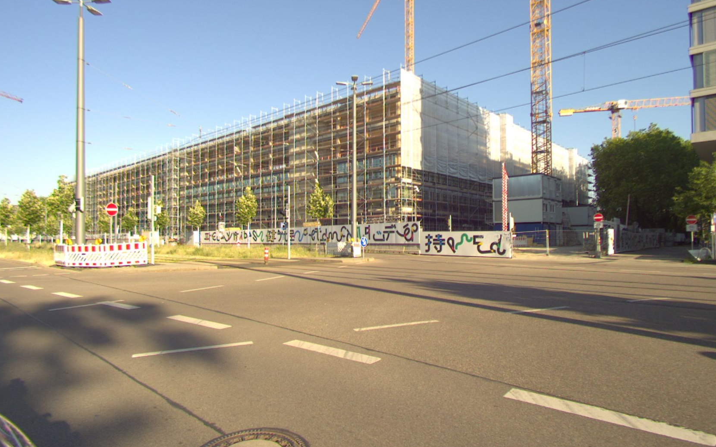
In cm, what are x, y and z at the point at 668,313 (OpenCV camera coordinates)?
(512, 144, 712)

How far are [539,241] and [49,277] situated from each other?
156 feet

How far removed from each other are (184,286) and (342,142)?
53850 mm

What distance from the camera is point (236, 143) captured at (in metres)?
76.2

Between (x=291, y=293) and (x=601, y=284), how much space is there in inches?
332

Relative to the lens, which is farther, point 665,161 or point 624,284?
point 665,161

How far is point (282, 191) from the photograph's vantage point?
70005mm

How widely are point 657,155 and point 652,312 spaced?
8763 cm

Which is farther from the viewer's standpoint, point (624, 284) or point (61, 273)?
point (61, 273)

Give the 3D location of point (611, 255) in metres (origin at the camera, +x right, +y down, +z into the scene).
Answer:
(20.16, 2.49, 34.29)

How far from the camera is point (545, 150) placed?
2363 inches

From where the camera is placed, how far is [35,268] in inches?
821

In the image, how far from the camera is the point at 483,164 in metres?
68.7

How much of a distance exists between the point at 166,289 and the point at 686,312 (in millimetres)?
11407

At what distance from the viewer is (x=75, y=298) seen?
1011 cm

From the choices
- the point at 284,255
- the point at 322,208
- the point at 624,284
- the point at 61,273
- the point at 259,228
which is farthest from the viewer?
the point at 259,228

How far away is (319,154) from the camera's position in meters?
67.0

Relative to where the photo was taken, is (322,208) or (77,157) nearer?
(77,157)

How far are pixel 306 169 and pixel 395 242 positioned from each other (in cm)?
2917

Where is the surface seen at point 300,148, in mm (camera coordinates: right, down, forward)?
(-8913, -11452, 67397)

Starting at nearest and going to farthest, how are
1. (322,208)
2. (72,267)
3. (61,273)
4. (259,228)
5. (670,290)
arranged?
(670,290), (61,273), (72,267), (322,208), (259,228)

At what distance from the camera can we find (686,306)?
799 cm

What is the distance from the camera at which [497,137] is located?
73.4 m
